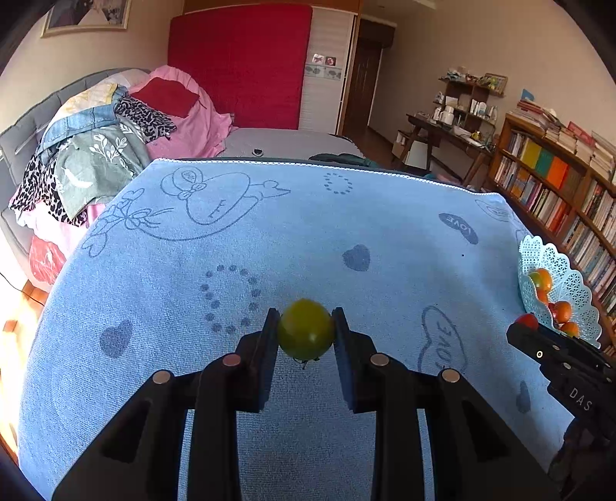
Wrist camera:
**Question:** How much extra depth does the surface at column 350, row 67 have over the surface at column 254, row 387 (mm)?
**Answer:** About 2367 mm.

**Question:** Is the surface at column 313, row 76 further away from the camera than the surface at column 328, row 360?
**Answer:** Yep.

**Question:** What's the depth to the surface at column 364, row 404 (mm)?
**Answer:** About 63 mm.

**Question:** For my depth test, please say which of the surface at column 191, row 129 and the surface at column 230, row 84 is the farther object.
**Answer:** The surface at column 230, row 84.

